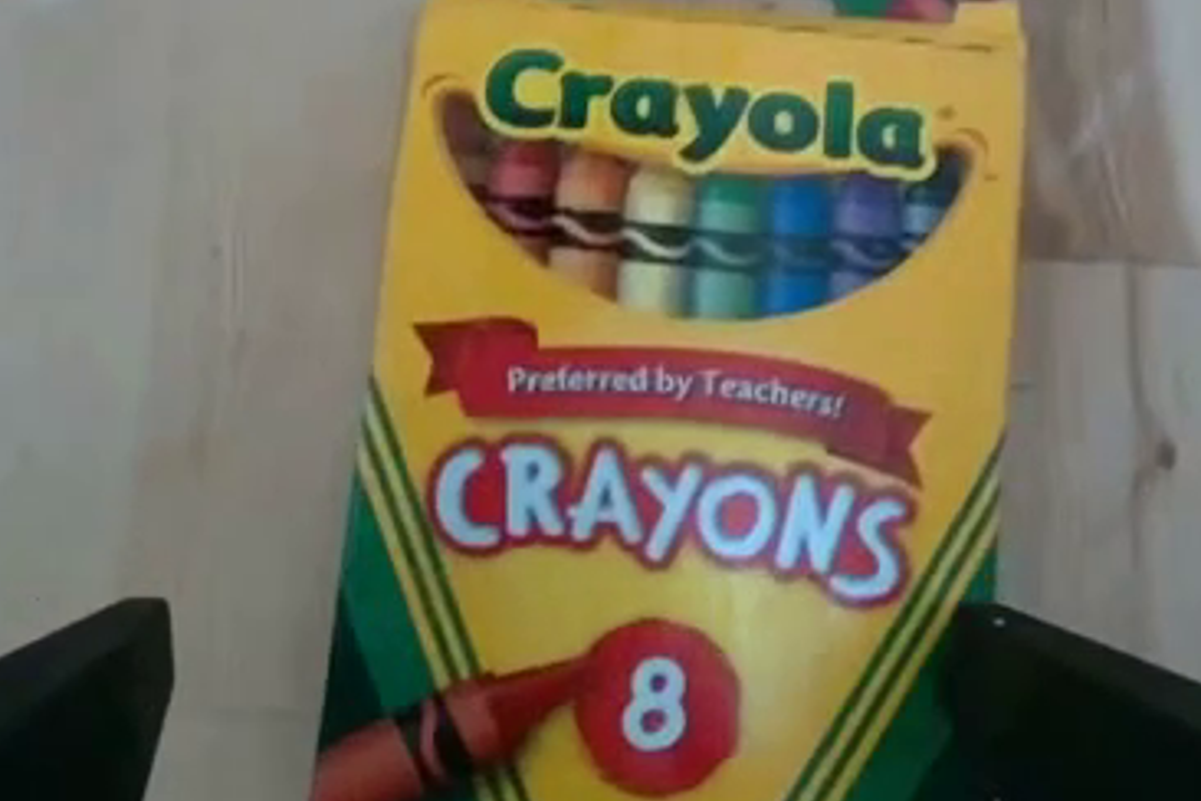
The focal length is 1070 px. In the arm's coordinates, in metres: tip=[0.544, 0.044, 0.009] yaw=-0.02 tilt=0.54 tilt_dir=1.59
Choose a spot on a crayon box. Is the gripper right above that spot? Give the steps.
Crayon box: at (674, 533)
Where the gripper would land: (564, 643)
Error right in the picture ≈ 0.011 m
Error up in the picture ≈ 0.011 m
Picture right, in the arm's axes = (cos(yaw), sin(yaw)) = (cos(-0.02), sin(-0.02)) = (1.000, -0.020)
Picture up, in the arm's axes = (-sin(yaw), cos(yaw)) = (0.020, 1.000)
Move = error right * picture right + error up * picture up = 0.011 * (1.000, -0.020) + 0.011 * (0.020, 1.000) = (0.011, 0.011) m
Goal = tip + move = (0.544, 0.044) + (0.011, 0.011) = (0.555, 0.055) m
Length of the move = sqrt(0.011^2 + 0.011^2) = 0.016 m
Lined up (within 0.02 m)? 0.016 < 0.02, so yes
